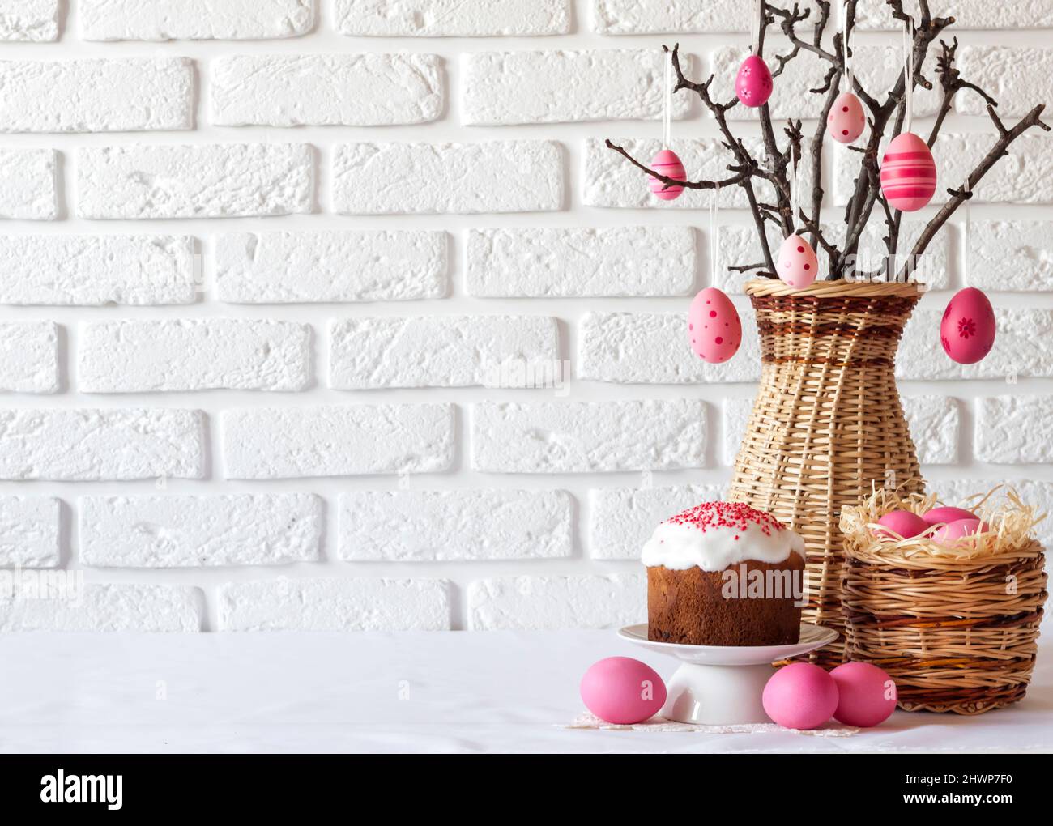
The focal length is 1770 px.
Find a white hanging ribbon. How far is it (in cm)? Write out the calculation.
Position in the image: (908, 74)
Endpoints: (908, 130), (909, 20)
Span in the image = sqrt((909 - 908)^2 + (130 - 20)^2) = 110 px
Actual span: about 7.8 cm
Distance = focal length * actual span / span in the image = 1770 * 7.8 / 110 = 125.5 cm
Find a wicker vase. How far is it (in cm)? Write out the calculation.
Position in the image: (827, 421)
Endpoints: (814, 661), (833, 282)
Span in the image = sqrt((833 - 814)^2 + (661 - 282)^2) = 379 px
Actual span: about 27.9 cm
Distance = focal length * actual span / span in the image = 1770 * 27.9 / 379 = 130.3 cm
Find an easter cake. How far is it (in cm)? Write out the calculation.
Position in the image: (723, 578)
Endpoints: (648, 573), (801, 580)
Span in the image = sqrt((801 - 648)^2 + (580 - 573)^2) = 153 px
Actual span: about 10.4 cm
Distance = focal length * actual span / span in the image = 1770 * 10.4 / 153 = 120.3 cm
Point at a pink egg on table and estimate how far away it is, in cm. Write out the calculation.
Position in the image: (622, 691)
Endpoints: (581, 684), (664, 696)
Span in the image = sqrt((664 - 581)^2 + (696 - 684)^2) = 84 px
Actual span: about 5.6 cm
Distance = focal length * actual span / span in the image = 1770 * 5.6 / 84 = 118.0 cm
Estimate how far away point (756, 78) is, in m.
1.25
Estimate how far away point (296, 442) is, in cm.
162.3
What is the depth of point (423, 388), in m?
1.63
